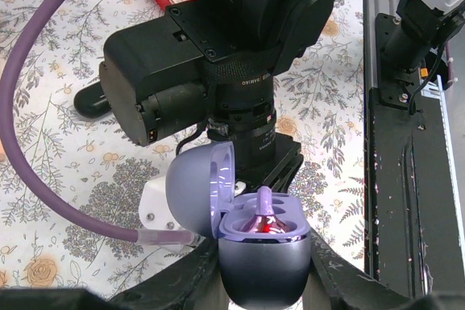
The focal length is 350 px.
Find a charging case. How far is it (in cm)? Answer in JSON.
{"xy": [265, 259], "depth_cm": 9.2}
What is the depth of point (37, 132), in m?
0.402
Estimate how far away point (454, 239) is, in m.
0.460
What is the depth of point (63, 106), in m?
0.422
